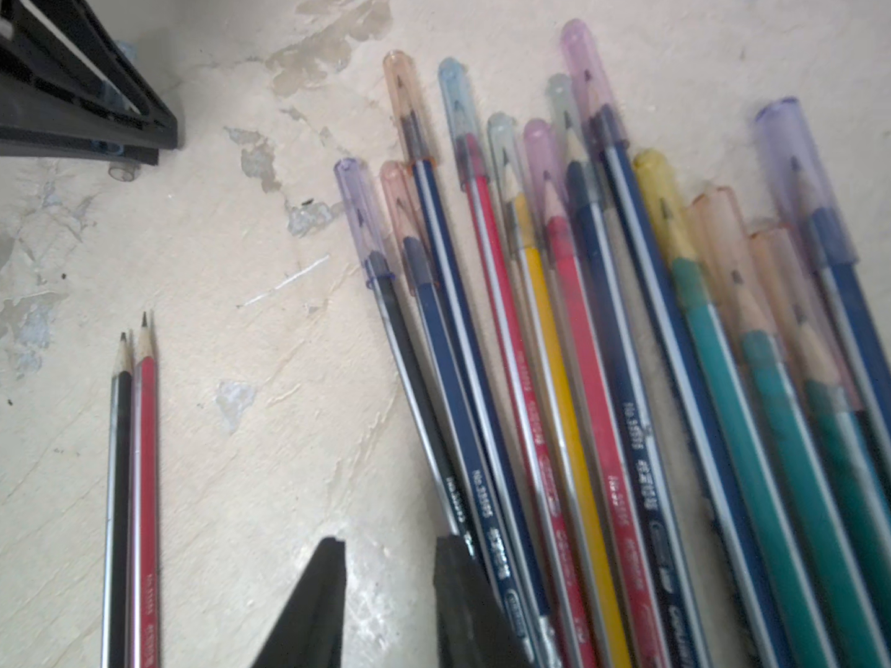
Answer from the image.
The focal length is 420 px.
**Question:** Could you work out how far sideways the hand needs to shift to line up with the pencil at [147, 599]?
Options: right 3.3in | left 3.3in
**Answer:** left 3.3in

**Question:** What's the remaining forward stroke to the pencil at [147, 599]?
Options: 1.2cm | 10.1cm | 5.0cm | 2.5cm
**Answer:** 2.5cm

